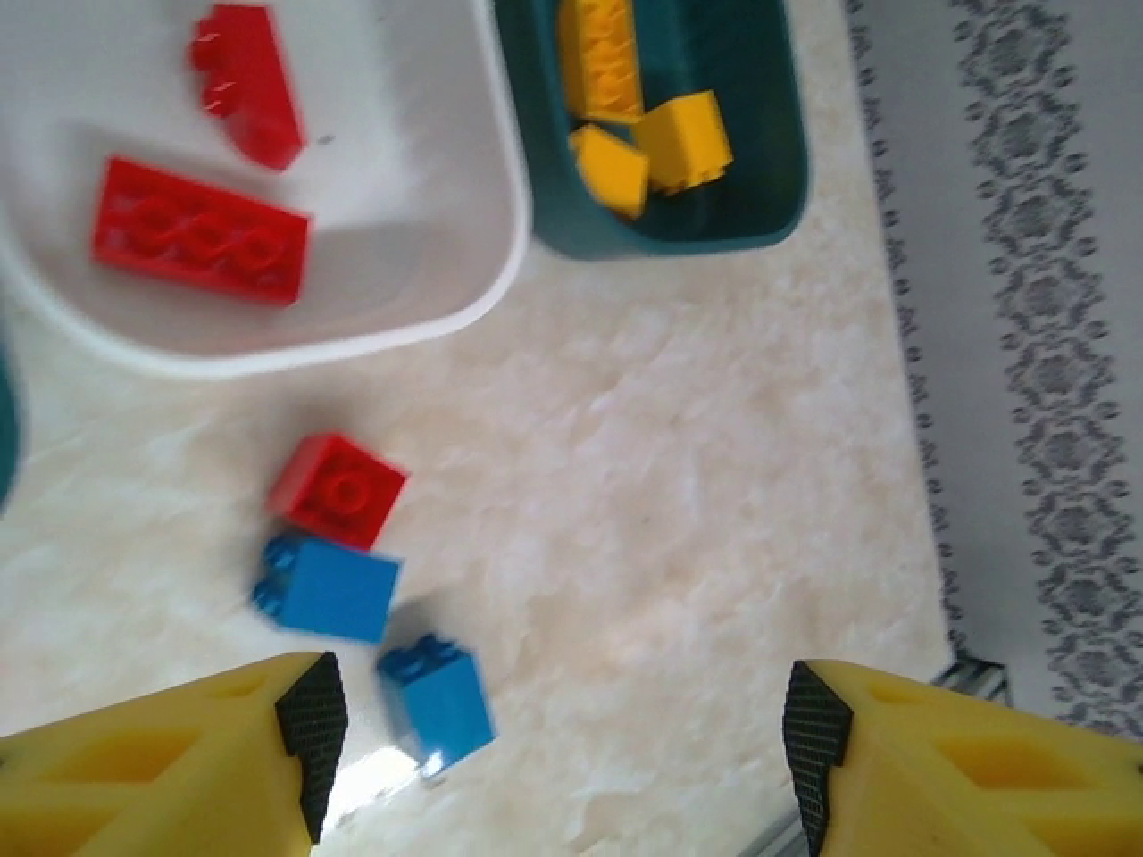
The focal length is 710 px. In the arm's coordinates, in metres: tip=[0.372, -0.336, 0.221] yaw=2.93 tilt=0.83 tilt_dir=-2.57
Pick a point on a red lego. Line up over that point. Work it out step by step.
Red lego: pixel (172, 227)
Spot straight below the gripper: (223, 566)
Offset right in the image ≈ -0.027 m
Offset up in the image ≈ 0.114 m
Image right, in the arm's axes = (cos(yaw), sin(yaw)) = (cos(2.93), sin(2.93)) = (-0.978, 0.210)
Image up, in the arm's axes = (-sin(yaw), cos(yaw)) = (-0.210, -0.978)
Move = offset right * image right + offset up * image up = -0.027 * (-0.978, 0.210) + 0.114 * (-0.210, -0.978) = (0.002, -0.117) m
New position = tip + move = (0.372, -0.336) + (0.002, -0.117) = (0.374, -0.453) m
Distance to move = sqrt(0.002^2 + (-0.117)^2) = 0.117 m
Lined up before moving (within 0.02 m)? 0.117 >= 0.02, so no
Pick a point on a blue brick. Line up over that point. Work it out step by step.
Blue brick: pixel (324, 588)
Spot straight below the gripper: (223, 566)
Offset right in the image ≈ 0.026 m
Offset up in the image ≈ -0.006 m
Image right, in the arm's axes = (cos(yaw), sin(yaw)) = (cos(2.93), sin(2.93)) = (-0.978, 0.210)
Image up, in the arm's axes = (-sin(yaw), cos(yaw)) = (-0.210, -0.978)
Move = offset right * image right + offset up * image up = 0.026 * (-0.978, 0.210) + (-0.006) * (-0.210, -0.978) = (-0.024, 0.011) m
New position = tip + move = (0.372, -0.336) + (-0.024, 0.011) = (0.348, -0.325) m
Distance to move = sqrt((-0.024)^2 + 0.011^2) = 0.026 m
Lined up before moving (within 0.02 m)? 0.026 >= 0.02, so no
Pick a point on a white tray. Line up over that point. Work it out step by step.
White tray: pixel (411, 183)
Spot straight below the gripper: (223, 566)
Offset right in the image ≈ 0.063 m
Offset up in the image ≈ 0.158 m
Image right, in the arm's axes = (cos(yaw), sin(yaw)) = (cos(2.93), sin(2.93)) = (-0.978, 0.210)
Image up, in the arm's axes = (-sin(yaw), cos(yaw)) = (-0.210, -0.978)
Move = offset right * image right + offset up * image up = 0.063 * (-0.978, 0.210) + 0.158 * (-0.210, -0.978) = (-0.095, -0.141) m
New position = tip + move = (0.372, -0.336) + (-0.095, -0.141) = (0.277, -0.477) m
Distance to move = sqrt((-0.095)^2 + (-0.141)^2) = 0.170 m
Lined up before moving (within 0.02 m)? 0.170 >= 0.02, so no
